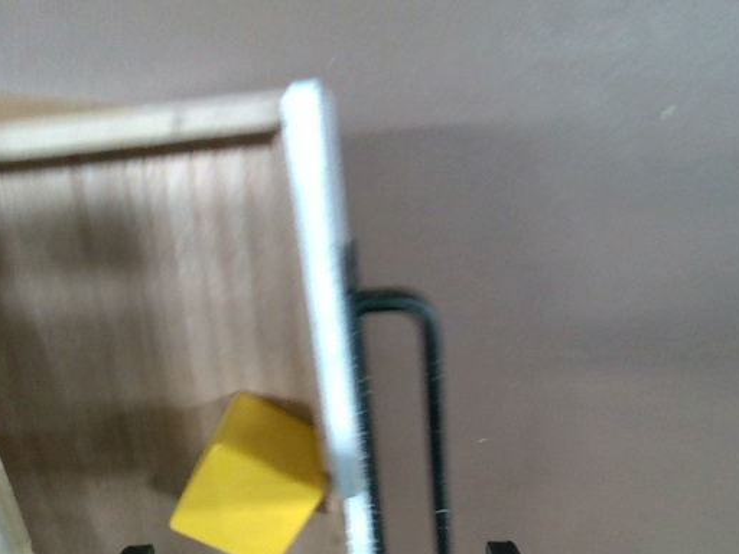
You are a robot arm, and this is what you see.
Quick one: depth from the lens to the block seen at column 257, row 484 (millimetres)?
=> 216 mm.
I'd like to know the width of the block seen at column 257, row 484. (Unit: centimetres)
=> 5 cm.
